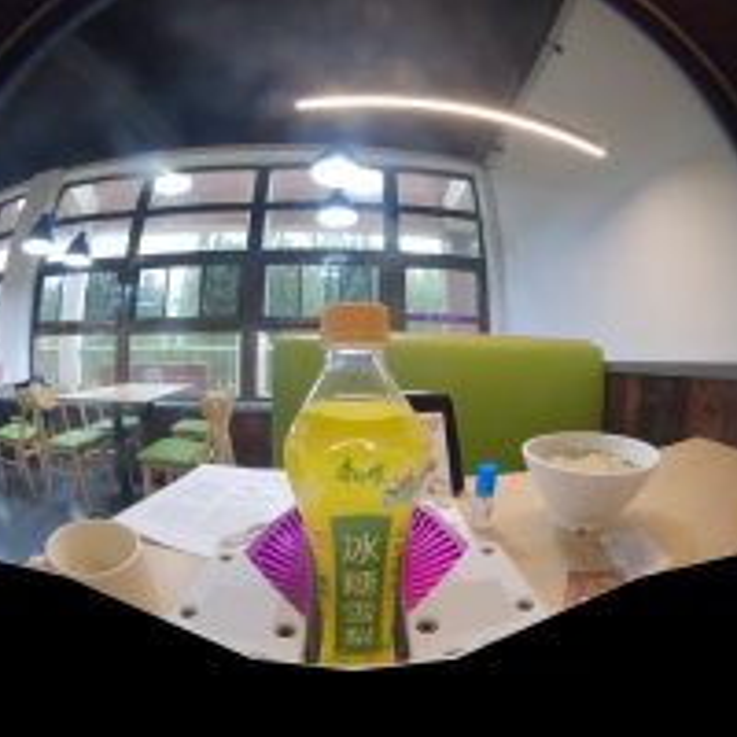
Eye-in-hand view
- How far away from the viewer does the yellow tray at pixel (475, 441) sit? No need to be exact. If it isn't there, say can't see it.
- can't see it
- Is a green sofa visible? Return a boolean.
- true
